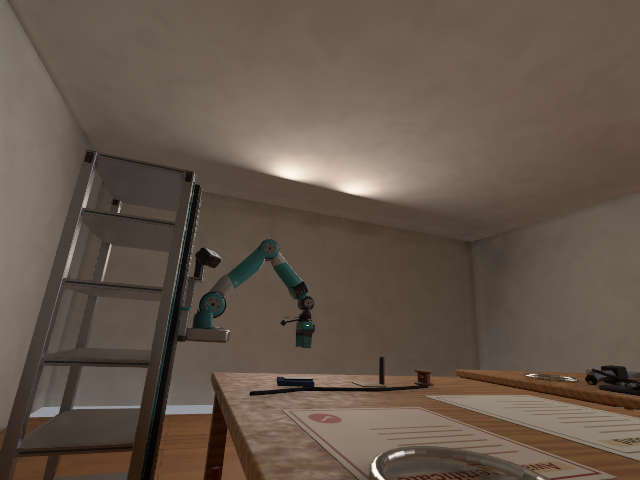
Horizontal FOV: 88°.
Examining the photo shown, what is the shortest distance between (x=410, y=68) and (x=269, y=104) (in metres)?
1.306

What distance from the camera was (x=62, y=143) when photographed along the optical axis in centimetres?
338.8

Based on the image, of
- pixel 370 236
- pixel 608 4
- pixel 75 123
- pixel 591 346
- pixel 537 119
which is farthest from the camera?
pixel 370 236

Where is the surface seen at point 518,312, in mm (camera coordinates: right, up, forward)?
(3458, -1263, 5765)

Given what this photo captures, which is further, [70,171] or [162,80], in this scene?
[70,171]

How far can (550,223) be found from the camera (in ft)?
17.938

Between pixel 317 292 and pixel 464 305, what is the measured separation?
10.216 feet

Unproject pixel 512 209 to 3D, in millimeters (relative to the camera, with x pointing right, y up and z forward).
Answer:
(3036, 481, 5219)

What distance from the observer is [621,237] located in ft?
14.784

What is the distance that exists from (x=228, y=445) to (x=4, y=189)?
283.2 centimetres

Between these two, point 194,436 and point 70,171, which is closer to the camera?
point 194,436

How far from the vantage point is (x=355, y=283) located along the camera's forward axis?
583.0cm

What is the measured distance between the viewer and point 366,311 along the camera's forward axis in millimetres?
5778

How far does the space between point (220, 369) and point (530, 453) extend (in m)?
4.626

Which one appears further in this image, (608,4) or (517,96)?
(517,96)

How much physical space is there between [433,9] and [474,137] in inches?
64.19

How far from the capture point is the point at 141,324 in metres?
4.530

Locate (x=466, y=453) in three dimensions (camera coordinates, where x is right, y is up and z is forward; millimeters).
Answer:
(285, -416, 645)

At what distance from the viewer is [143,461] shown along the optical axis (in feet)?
3.634

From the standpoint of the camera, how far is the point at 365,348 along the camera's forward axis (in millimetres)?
5609

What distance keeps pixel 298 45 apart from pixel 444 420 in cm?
254.1

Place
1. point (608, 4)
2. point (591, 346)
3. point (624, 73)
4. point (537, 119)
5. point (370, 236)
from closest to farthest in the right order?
point (608, 4) → point (624, 73) → point (537, 119) → point (591, 346) → point (370, 236)

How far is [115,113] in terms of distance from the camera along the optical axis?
3.419 m
